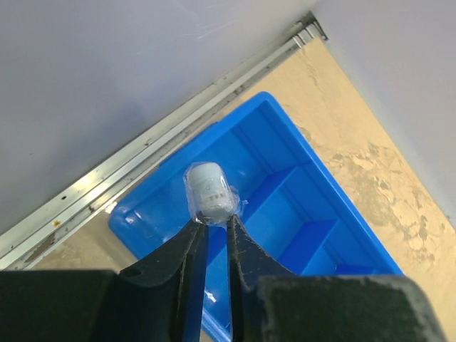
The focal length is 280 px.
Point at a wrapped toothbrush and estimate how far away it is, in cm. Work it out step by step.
Pixel: (208, 191)
Edges: (189, 211), (227, 181)
Size in pixels = √((227 − 189)² + (211 − 181)²) = 48 px
Physical size ≈ 2.5 cm
Depth = focal length × physical size / size in pixels = 280 × 2.5 / 48 = 14.6 cm
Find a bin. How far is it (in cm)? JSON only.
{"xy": [299, 235], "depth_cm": 35.4}
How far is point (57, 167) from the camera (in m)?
0.230
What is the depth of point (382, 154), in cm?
50.1
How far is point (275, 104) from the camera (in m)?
0.288
